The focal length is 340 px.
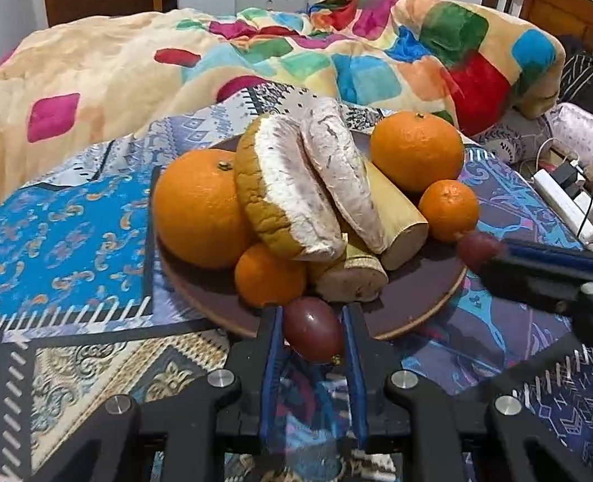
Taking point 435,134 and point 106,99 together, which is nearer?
point 435,134

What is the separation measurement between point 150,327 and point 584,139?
999mm

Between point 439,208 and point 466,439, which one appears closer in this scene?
point 466,439

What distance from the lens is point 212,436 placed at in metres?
0.063

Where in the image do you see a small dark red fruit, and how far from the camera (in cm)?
[313, 333], 11.0 cm

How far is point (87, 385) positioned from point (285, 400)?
0.334 feet

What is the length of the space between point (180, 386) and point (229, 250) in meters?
0.070

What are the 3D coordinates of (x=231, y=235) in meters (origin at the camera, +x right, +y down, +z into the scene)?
(-0.030, -0.002, 0.155)

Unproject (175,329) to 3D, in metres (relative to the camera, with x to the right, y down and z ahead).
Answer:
(-0.063, 0.046, 0.166)

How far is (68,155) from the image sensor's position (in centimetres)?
37.5

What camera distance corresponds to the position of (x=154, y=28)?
633 millimetres

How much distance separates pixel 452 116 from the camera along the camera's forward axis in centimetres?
51.4

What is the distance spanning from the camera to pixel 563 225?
0.227 metres

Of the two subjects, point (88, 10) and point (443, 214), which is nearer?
point (443, 214)

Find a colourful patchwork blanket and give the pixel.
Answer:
(370, 52)

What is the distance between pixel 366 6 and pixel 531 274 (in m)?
0.901

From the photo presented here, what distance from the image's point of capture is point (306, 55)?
0.524 metres

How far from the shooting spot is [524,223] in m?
0.228

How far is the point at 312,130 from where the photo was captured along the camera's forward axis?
6.32 inches

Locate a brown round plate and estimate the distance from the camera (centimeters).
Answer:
(415, 314), 15.2 centimeters
